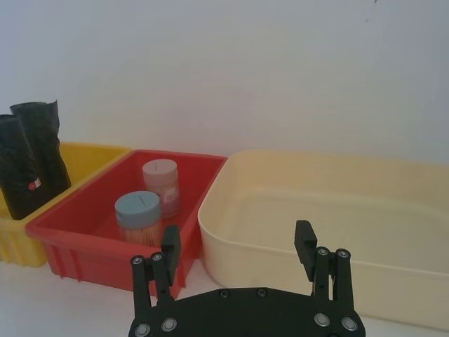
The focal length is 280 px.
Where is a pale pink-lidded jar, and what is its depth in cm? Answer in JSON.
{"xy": [159, 171], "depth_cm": 38.2}
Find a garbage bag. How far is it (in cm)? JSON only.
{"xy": [39, 119], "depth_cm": 38.0}
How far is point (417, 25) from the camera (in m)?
0.36
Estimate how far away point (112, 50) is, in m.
0.51
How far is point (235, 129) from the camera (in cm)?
51.0
